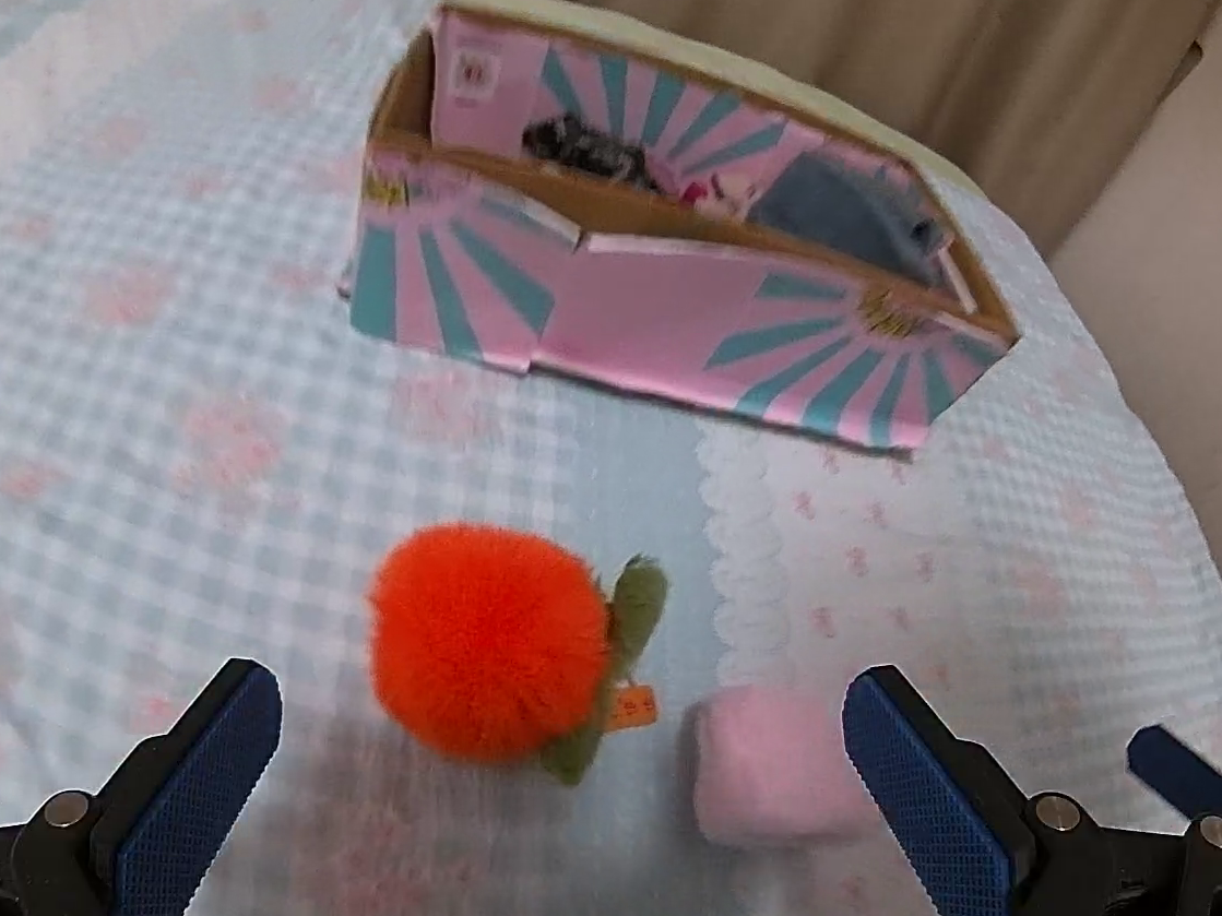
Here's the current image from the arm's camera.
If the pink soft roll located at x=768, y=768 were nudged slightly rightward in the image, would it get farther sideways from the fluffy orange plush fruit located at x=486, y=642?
yes
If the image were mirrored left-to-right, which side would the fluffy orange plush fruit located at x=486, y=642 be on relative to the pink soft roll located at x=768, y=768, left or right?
right
